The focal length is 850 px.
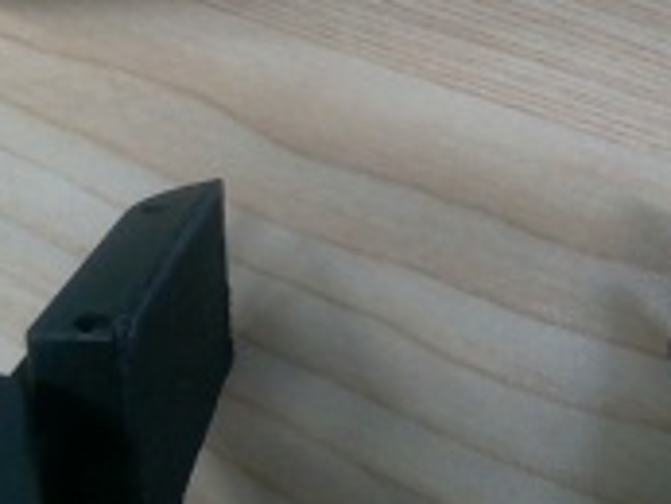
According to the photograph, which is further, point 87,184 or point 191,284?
point 87,184

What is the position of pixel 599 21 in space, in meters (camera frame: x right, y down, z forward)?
(0.043, -0.037, 0.132)

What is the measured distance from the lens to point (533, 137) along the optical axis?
0.404 feet

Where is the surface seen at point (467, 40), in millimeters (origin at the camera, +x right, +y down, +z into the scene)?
(21, -34, 132)

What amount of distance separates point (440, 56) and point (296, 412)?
0.060 m

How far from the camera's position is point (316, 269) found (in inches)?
4.52

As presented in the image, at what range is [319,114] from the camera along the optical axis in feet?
0.415

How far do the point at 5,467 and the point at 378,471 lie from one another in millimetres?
53

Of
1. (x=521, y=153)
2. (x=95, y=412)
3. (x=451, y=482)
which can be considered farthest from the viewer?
(x=521, y=153)

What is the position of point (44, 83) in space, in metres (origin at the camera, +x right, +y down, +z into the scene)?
(-0.045, -0.026, 0.131)

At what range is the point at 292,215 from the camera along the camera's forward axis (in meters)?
0.119

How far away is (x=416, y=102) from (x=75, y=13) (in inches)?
2.28

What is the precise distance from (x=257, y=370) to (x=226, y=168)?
0.102ft

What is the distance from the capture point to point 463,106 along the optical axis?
126 millimetres

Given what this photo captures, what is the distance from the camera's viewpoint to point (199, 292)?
0.276 ft

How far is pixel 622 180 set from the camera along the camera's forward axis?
0.390ft

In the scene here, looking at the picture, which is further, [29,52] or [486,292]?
[29,52]

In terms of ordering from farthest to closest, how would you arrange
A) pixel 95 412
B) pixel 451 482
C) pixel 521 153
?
1. pixel 521 153
2. pixel 451 482
3. pixel 95 412

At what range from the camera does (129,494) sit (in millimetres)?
68

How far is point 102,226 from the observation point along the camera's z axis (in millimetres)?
119

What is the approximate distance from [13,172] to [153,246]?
0.055m

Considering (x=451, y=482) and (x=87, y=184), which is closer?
(x=451, y=482)

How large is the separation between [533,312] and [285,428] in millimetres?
35
